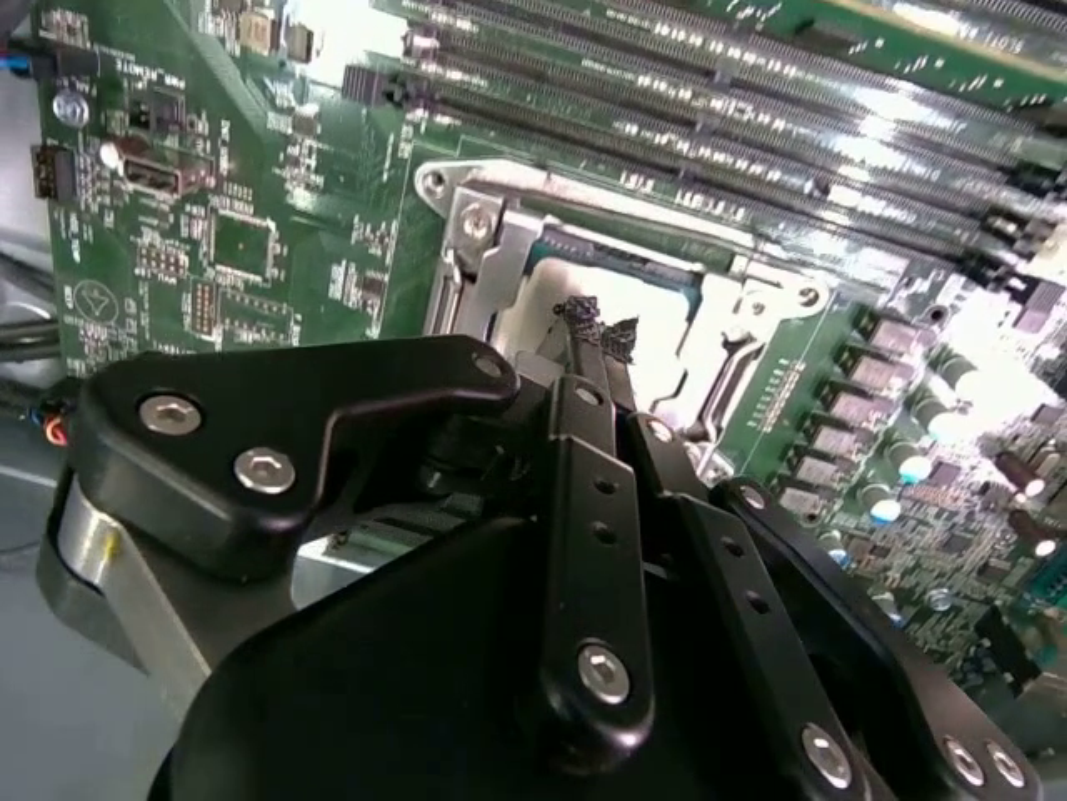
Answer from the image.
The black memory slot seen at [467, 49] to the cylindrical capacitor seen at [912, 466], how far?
14.9 centimeters

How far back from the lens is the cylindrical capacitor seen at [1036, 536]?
17.7 centimeters

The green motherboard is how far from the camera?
16.0 centimeters

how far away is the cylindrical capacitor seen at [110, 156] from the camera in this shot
14.8 centimeters

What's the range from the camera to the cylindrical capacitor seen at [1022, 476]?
16.9 centimeters

